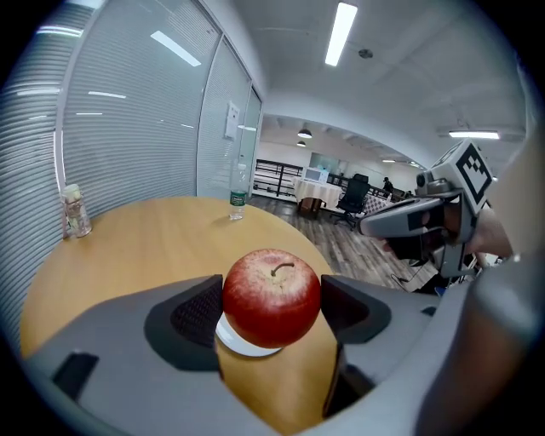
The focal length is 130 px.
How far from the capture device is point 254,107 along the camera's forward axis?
2025mm

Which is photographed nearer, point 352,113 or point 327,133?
point 352,113

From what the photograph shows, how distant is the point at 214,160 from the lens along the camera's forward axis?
4.507 ft

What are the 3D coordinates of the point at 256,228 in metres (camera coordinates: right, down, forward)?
(-0.063, 0.046, 0.500)

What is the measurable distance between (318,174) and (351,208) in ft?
3.331

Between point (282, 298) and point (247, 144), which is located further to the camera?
point (247, 144)

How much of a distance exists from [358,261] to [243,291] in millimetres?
1982

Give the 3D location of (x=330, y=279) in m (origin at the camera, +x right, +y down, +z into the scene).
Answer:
(0.037, 0.040, 0.072)

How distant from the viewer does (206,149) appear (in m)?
1.171

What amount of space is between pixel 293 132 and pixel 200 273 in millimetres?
4615

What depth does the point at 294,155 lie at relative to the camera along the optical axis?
13.253 ft

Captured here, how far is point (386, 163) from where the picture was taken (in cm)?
358.7

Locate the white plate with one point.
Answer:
(243, 341)

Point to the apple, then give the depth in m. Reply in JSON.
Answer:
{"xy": [272, 296], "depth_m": 0.062}

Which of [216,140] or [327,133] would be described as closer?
[216,140]

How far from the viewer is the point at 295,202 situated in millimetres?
3369

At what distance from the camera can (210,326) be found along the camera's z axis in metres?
0.058

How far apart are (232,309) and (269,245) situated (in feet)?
1.161

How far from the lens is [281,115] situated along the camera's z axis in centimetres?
251.1
